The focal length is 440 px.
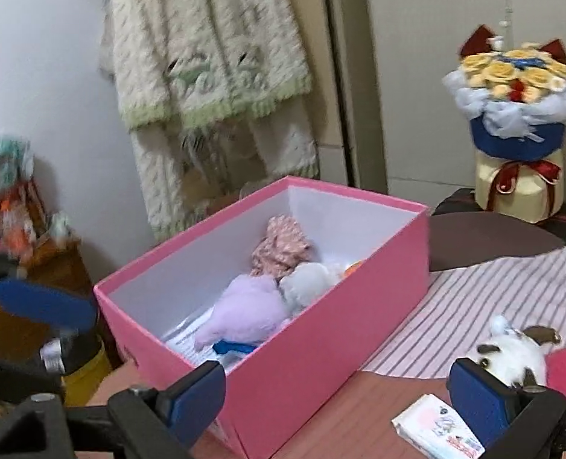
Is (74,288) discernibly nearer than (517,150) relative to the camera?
No

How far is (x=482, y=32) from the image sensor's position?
770mm

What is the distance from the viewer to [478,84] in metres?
0.72

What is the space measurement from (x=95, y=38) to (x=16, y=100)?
1.210ft

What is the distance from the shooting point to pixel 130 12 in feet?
3.17

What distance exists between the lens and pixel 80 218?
5.240 feet

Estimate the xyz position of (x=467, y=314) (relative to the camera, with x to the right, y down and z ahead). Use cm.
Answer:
(19.2, 8.7, 43.6)

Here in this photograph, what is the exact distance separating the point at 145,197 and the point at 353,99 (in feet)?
2.20

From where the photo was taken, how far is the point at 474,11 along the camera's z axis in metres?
0.87

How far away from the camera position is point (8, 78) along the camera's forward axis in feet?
4.18

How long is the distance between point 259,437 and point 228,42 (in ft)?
3.51

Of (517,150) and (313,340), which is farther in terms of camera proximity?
(517,150)

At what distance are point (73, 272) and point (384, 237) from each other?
1070mm

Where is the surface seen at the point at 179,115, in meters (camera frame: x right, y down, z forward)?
(-0.271, -0.297, 1.123)

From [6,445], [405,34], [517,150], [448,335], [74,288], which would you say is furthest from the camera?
[74,288]

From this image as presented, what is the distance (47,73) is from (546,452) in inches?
66.67

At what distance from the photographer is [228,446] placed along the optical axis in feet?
1.09

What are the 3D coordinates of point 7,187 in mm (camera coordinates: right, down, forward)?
(-913, -155, 1281)

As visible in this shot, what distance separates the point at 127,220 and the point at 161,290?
1383 millimetres

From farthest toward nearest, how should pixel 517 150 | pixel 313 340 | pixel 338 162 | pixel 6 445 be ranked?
1. pixel 338 162
2. pixel 517 150
3. pixel 313 340
4. pixel 6 445

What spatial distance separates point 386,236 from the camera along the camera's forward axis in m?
0.49

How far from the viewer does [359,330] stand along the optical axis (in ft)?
1.27

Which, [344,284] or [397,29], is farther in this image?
[397,29]
